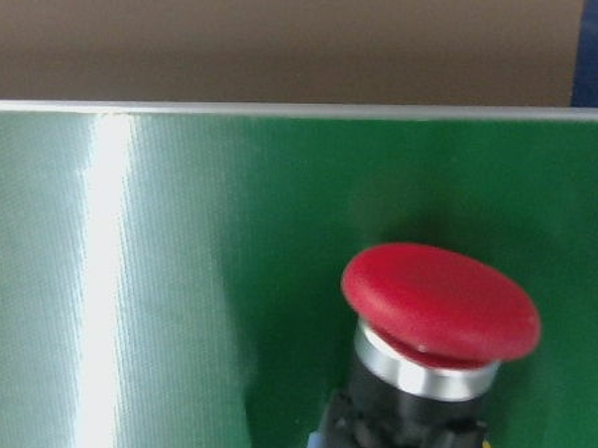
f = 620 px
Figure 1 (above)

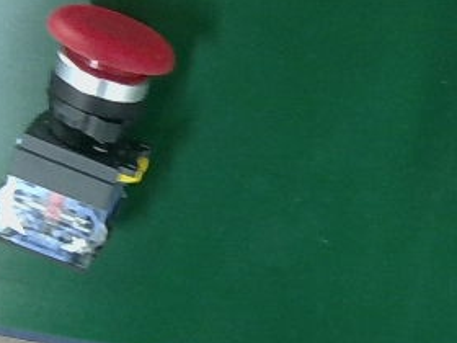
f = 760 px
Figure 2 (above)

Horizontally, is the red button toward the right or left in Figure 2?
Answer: Left
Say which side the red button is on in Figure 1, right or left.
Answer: Right
